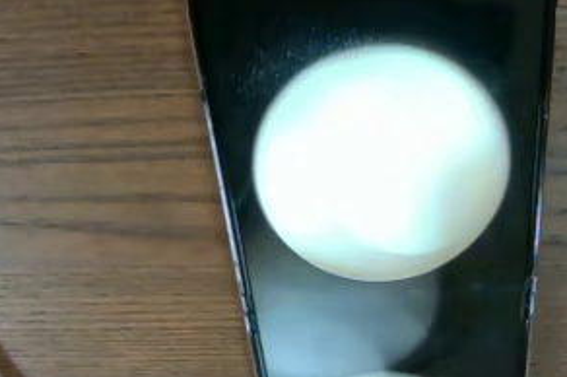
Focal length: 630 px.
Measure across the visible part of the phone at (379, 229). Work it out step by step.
True size: about 7.1 cm
Opposite edges: (231, 247), (538, 211)
Size in the image = sqrt((538 - 231)^2 + (247 - 211)^2) = 309 px
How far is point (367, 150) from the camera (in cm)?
13.3
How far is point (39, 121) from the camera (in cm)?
14.3
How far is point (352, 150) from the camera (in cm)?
13.4
